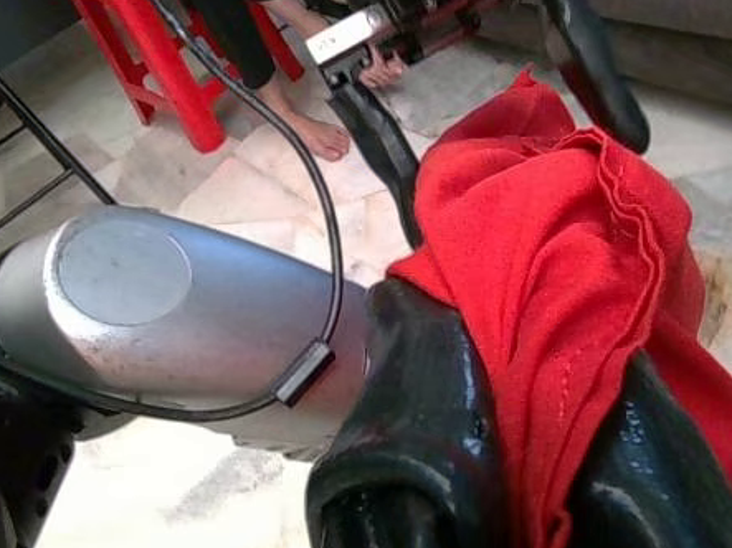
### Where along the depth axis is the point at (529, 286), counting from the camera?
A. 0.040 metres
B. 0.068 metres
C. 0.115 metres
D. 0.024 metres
B

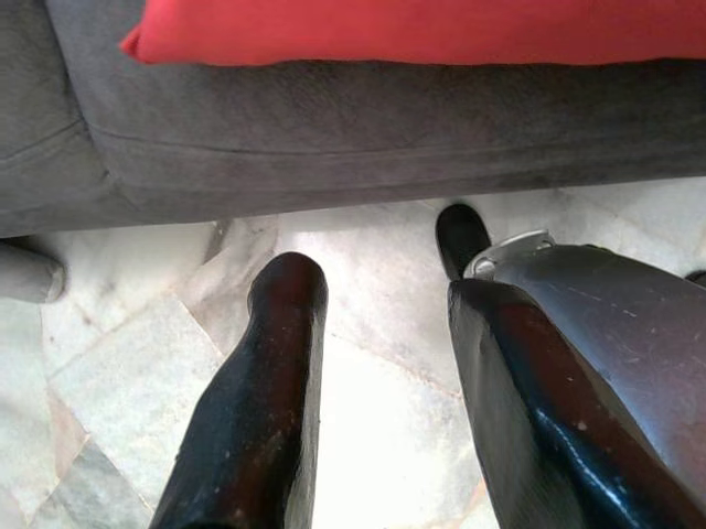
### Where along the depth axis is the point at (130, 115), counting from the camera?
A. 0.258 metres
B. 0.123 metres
A

